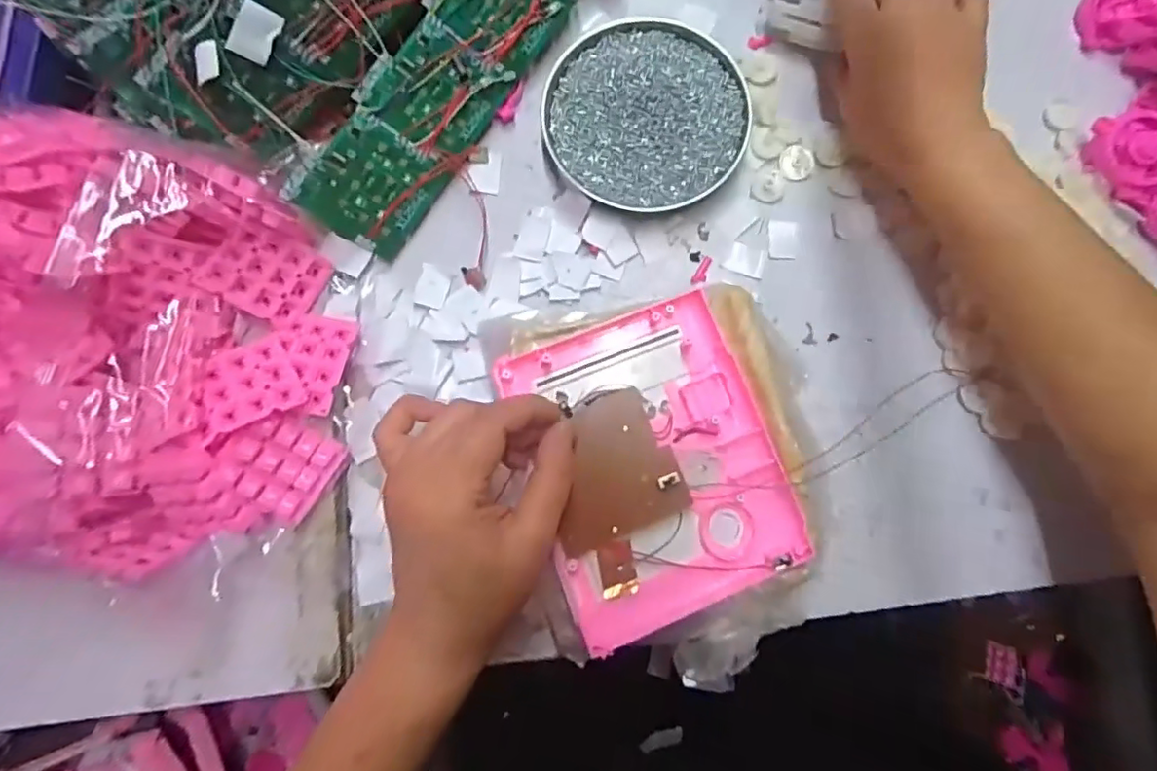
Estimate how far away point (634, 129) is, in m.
0.395
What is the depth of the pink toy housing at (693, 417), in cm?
34.0
